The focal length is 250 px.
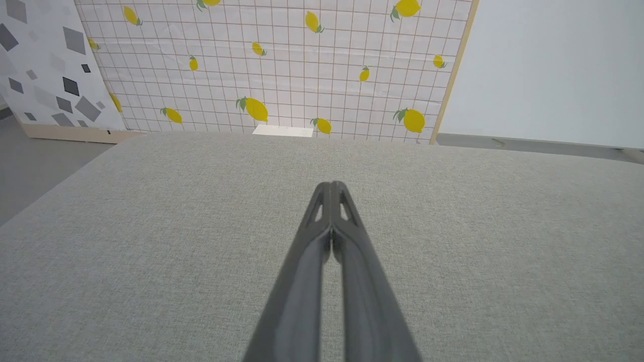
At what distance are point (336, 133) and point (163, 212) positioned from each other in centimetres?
77.4

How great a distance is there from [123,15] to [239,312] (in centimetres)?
104.4

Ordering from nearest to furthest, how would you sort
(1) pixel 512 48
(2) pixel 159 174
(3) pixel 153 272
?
(3) pixel 153 272 < (2) pixel 159 174 < (1) pixel 512 48

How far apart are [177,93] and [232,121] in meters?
0.224

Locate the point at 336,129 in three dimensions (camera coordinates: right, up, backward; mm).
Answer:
(62, 168, -977)

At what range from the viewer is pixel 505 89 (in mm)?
1017

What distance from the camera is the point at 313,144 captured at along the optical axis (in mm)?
425

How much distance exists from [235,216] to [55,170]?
119.2 centimetres

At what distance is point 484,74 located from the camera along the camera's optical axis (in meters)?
0.988

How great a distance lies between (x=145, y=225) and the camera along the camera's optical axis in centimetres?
26.1

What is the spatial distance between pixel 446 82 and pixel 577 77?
0.646 m

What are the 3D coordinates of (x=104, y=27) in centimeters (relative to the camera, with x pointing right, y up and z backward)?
(-74.1, 49.6, -81.0)

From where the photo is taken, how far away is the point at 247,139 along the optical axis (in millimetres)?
440

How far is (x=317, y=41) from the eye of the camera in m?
0.800

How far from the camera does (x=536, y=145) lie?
1.155 m

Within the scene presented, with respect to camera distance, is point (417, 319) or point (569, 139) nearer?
point (417, 319)

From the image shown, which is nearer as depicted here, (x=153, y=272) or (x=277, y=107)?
(x=153, y=272)

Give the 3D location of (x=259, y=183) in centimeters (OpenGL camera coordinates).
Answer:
(-8.1, -1.5, -32.7)

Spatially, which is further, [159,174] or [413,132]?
[413,132]

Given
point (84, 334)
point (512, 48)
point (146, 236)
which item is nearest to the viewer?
point (84, 334)

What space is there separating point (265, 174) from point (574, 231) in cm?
38.2

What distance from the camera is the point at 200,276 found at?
0.712 ft

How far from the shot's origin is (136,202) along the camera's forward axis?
11.43 inches
